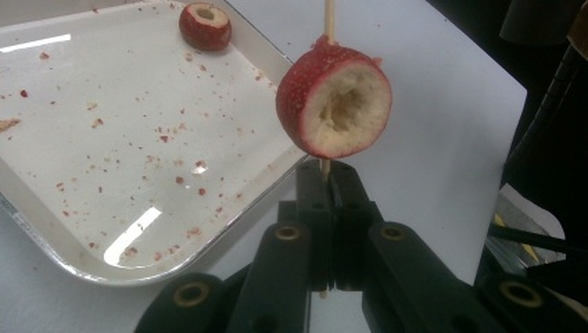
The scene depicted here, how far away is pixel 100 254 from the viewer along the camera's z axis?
0.110m

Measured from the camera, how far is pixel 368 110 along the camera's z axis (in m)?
0.087

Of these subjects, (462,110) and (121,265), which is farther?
(462,110)

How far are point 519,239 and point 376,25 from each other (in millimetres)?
1291

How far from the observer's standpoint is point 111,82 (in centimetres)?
14.7

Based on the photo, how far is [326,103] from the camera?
0.082 meters

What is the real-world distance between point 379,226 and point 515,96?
39.7 centimetres

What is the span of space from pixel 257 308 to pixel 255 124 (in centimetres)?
13.1

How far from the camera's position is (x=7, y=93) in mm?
125

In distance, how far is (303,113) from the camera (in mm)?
80

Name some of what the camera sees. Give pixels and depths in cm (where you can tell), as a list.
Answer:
- tray (42, 229): 10.1 cm
- skewer (329, 21)

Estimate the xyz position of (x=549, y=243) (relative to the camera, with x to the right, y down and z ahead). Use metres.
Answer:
(0.991, 0.297, 1.158)

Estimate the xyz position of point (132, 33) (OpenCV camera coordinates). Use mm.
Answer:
(-91, -74, 167)

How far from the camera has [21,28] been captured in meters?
0.142

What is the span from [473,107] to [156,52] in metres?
0.293

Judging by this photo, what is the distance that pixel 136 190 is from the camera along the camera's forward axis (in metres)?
0.127

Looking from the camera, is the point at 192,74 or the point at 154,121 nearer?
the point at 154,121

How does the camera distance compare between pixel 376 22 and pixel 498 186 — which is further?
pixel 376 22
